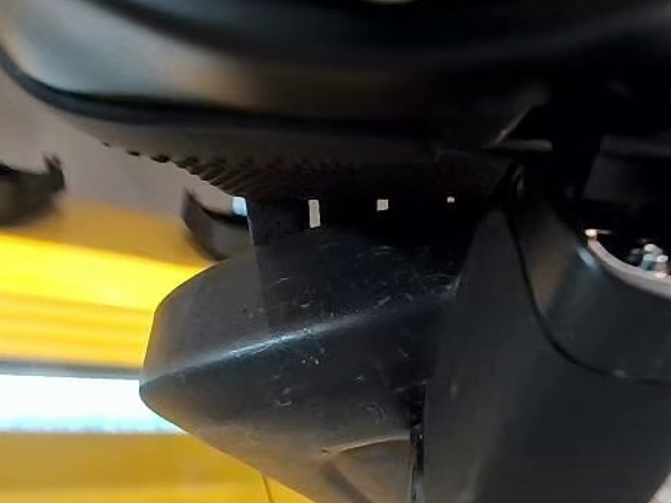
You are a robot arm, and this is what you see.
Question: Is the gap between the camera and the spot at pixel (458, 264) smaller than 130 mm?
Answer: yes

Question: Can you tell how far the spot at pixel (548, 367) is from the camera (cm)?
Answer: Its depth is about 5.7 cm.

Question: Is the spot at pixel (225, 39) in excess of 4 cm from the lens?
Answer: yes

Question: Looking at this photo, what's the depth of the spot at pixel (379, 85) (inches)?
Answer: About 2.1 in from the camera.

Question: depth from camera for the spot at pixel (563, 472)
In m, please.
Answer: 0.064 m or so.

